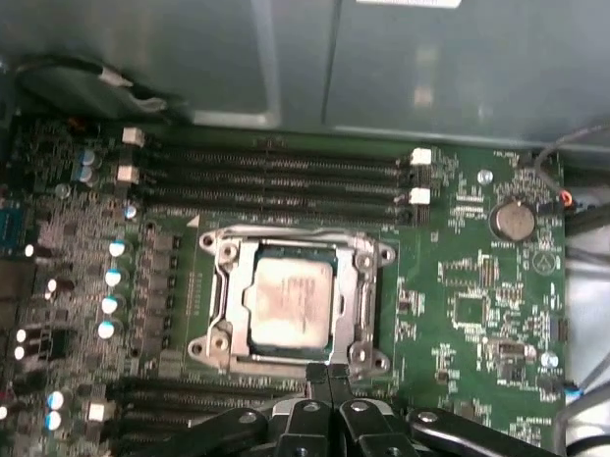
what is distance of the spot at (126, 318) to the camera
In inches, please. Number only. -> 7.9
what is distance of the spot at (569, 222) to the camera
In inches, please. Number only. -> 8.6
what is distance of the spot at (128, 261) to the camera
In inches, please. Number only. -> 8.0
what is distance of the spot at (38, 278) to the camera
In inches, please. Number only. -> 7.9
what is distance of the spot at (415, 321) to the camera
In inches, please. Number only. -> 7.9
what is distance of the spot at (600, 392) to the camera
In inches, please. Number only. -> 6.5
